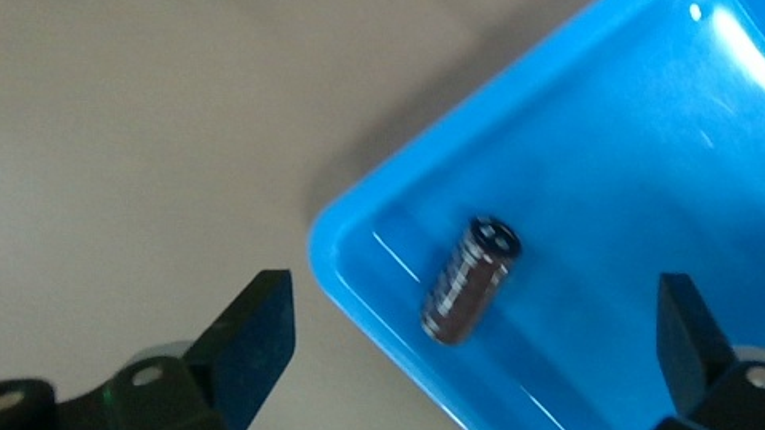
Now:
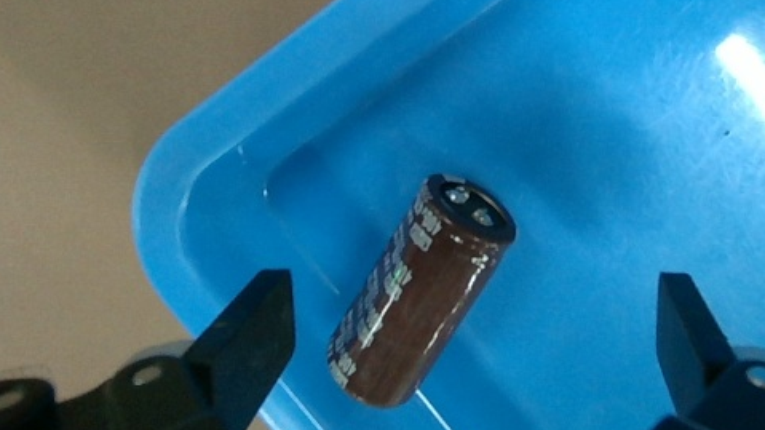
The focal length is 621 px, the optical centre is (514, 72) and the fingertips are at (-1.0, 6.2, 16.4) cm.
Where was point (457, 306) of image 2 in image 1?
[491, 291]
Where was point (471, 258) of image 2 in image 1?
[497, 267]
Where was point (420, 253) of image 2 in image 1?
[469, 267]
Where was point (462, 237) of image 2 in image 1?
[491, 257]
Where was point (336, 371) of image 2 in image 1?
[425, 327]
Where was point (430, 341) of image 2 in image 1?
[477, 310]
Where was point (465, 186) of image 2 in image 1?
[491, 224]
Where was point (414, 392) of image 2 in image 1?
[470, 337]
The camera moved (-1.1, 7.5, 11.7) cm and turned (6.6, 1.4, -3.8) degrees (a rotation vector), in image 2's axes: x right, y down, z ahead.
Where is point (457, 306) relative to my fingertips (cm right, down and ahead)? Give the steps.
Same point in image 1: (491, 291)
Lens distortion: small
Without the rotation = (491, 291) rotated by (-6.6, -1.4, 3.8) degrees = (457, 373)
Shift in y = 373 - 306 = 67 px
Pixels from centre = 373 - 72 = 301 px
Depth = (focal length · move down - pixels from centre · move ahead) / shift = (621 · 7.5 - 301 · 11.7) / 67 = (4657.5 - 3521.7) / 67 = 1135.8 / 67 = 17.0 cm
Right of the camera = (x - centre x) · depth / focal length = (457 - 514) · 17.0 / 621 = -1.6 cm
Down from the camera = (y - centre y) · depth / focal length = (306 - 72) · 17.0 / 621 = 6.4 cm
Offset = (right, down, depth) - fingertips = (-1.6, 6.4, 17.0) - (-1.0, 6.2, 16.4) = (-0.6, 0.2, 0.6) cm
Between the fingers? maybe
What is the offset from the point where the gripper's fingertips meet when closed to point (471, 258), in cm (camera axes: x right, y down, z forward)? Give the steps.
Same point in image 1: (497, 267)
Lens distortion: small
Without the rotation = (497, 267) rotated by (-6.6, -1.4, 3.8) degrees = (465, 347)
Shift in y = 347 - 258 = 89 px
Pixels from centre = 347 - 72 = 275 px
Depth = (focal length · move down - pixels from centre · move ahead) / shift = (621 · 7.5 - 275 · 11.7) / 89 = (4657.5 - 3217.5) / 89 = 1440 / 89 = 16.2 cm
Right of the camera = (x - centre x) · depth / focal length = (471 - 514) · 16.2 / 621 = -1.1 cm
Down from the camera = (y - centre y) · depth / focal length = (258 - 72) · 16.2 / 621 = 4.9 cm
Offset = (right, down, depth) - fingertips = (-1.1, 4.9, 16.2) - (-1.0, 6.2, 16.4) = (-0.1, -1.3, -0.2) cm
Between the fingers? maybe
